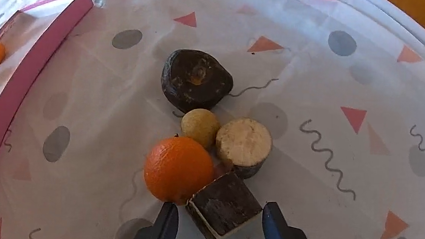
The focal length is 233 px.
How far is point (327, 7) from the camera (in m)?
0.196
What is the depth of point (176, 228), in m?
0.112
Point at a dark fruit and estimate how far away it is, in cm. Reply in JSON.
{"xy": [196, 80], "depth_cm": 15.6}
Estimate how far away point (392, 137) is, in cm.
16.3
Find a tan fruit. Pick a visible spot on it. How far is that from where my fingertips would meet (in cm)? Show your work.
Where the fingertips would meet: pixel (221, 209), depth ≈ 12.9 cm
Tan fruit: pixel (199, 127), depth ≈ 14.4 cm
Forward = object depth − fingertip depth = 14.4 − 12.9 = 1.5 cm
Right of the fingertips ≈ -1.3 cm
Down from the fingertips ≈ -4.8 cm
Total distance = √(forward² + right² + down²) = √(1.5² + (-1.3)² + (-4.8)²) = 5.2 cm
